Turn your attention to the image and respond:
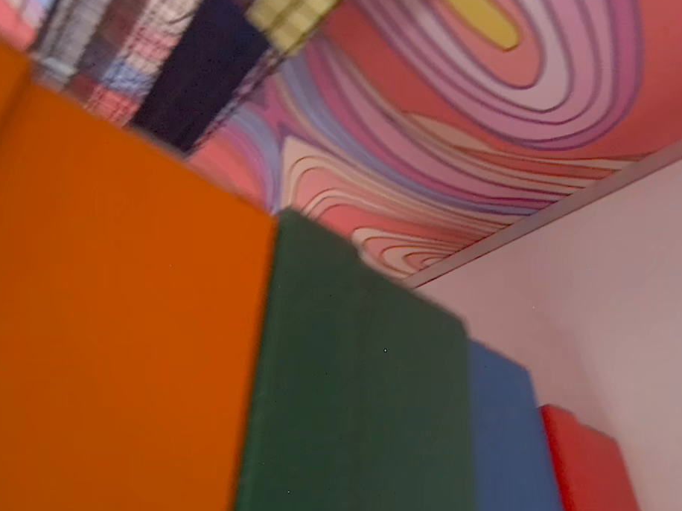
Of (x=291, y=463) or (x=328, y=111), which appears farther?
(x=328, y=111)

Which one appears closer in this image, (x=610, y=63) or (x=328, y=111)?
(x=610, y=63)

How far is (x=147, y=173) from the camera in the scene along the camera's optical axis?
7.29 inches

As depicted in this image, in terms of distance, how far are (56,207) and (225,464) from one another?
85 mm

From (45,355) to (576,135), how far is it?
49.3cm

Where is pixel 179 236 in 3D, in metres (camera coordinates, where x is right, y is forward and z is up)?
(-0.052, 0.183, 0.005)

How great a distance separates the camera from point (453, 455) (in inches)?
8.51

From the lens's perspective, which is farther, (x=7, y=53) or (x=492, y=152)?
(x=492, y=152)

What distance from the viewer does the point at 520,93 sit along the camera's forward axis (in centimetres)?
47.1

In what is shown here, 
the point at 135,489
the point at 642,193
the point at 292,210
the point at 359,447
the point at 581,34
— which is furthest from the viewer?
the point at 642,193

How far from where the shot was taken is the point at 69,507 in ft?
0.436

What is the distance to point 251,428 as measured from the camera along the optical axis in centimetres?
16.7

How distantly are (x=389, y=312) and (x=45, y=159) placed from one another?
0.130 metres

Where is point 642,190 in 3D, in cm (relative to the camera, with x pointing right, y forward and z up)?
(31.0, 47.4, 6.4)

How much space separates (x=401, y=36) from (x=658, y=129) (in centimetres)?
26.7

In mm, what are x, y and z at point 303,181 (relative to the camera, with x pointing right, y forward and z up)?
(-38, 619, 78)

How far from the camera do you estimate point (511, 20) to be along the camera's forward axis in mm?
425

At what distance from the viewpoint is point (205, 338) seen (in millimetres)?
173

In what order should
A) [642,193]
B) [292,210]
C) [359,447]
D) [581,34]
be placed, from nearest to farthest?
[359,447], [292,210], [581,34], [642,193]

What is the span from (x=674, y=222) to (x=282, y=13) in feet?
1.286

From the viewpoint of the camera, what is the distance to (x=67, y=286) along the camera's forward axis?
0.508 ft

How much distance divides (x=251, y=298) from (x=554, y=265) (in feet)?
1.412

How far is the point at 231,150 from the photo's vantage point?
1.995 feet
